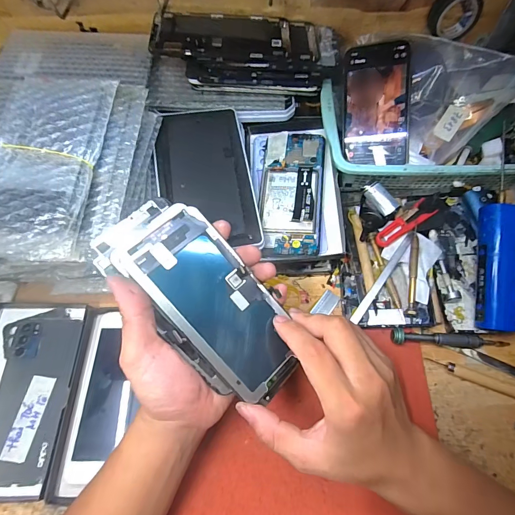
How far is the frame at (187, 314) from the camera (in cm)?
26.8
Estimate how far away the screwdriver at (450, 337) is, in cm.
35.9
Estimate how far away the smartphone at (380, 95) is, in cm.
39.4
